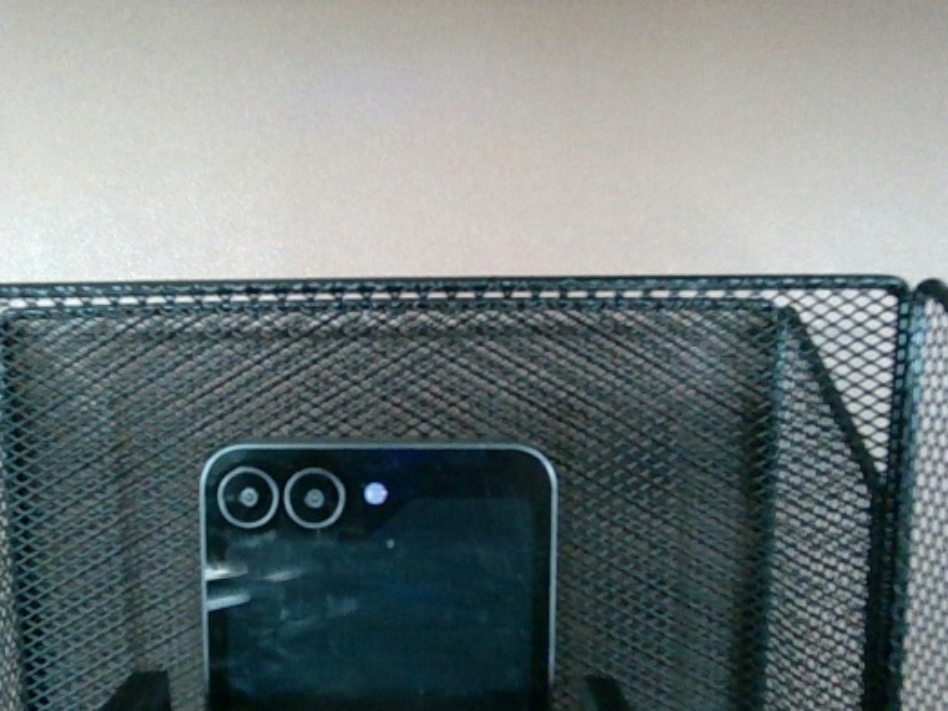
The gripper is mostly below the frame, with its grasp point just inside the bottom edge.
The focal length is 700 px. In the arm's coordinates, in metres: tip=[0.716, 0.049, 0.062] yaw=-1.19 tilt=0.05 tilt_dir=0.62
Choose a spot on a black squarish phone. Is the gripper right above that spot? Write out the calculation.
Black squarish phone: pixel (377, 633)
Where the gripper would land: (380, 693)
Error right in the image ≈ 0.002 m
Error up in the image ≈ 0.021 m
Image right, in the arm's axes = (cos(yaw), sin(yaw)) = (cos(-1.19), sin(-1.19)) = (0.372, -0.928)
Image up, in the arm's axes = (-sin(yaw), cos(yaw)) = (0.928, 0.372)
Move = error right × image right + error up × image up = 0.002 × (0.372, -0.928) + 0.021 × (0.928, 0.372) = (0.020, 0.006) m
Target = tip + move = (0.716, 0.049) + (0.020, 0.006) = (0.736, 0.055) m
Length of the move = √(0.020² + 0.006²) = 0.021 m
Lined up (within 0.02 m)? 0.021 ≥ 0.02, so no
